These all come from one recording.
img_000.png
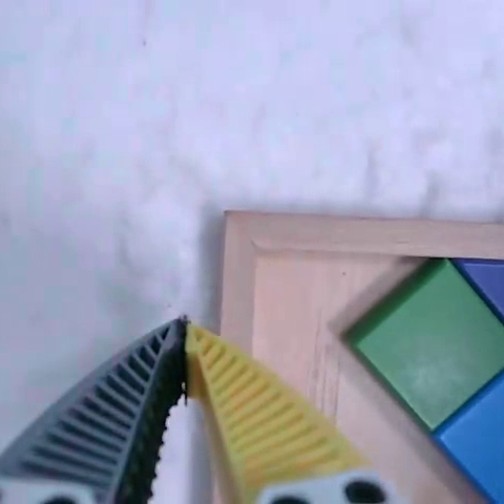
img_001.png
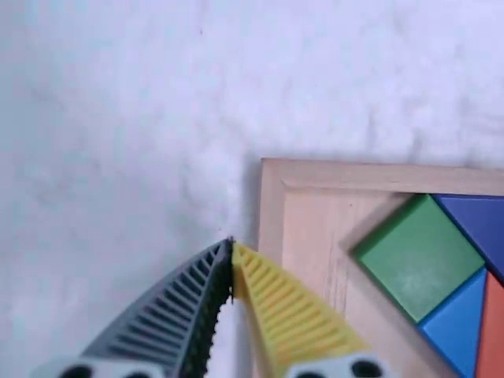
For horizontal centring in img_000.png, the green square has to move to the left.
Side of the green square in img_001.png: right.
